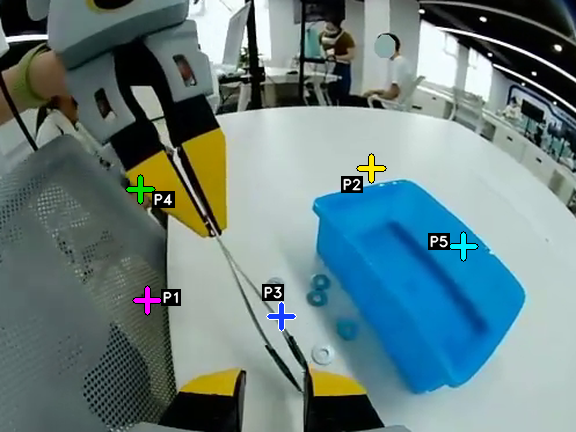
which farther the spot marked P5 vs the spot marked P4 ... the spot marked P5
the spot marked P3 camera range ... 6.7 in
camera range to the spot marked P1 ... 7.4 in
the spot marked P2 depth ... 14.6 in
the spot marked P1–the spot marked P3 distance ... 4.9 in
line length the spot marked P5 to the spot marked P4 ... 9.5 in
